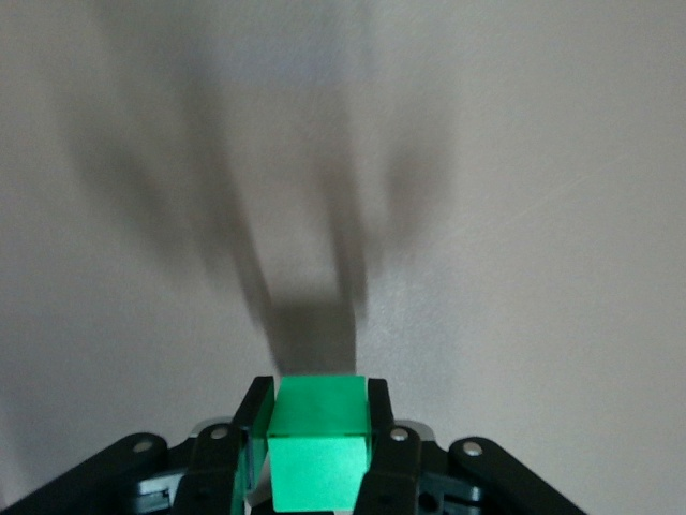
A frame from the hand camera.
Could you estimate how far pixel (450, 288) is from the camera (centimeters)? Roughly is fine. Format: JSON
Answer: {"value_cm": 17}
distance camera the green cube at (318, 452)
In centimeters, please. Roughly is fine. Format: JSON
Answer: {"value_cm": 13}
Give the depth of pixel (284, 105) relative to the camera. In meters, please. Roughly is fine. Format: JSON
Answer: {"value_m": 0.14}
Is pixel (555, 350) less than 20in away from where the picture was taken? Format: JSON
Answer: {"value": true}
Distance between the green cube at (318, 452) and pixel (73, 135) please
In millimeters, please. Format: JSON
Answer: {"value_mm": 140}
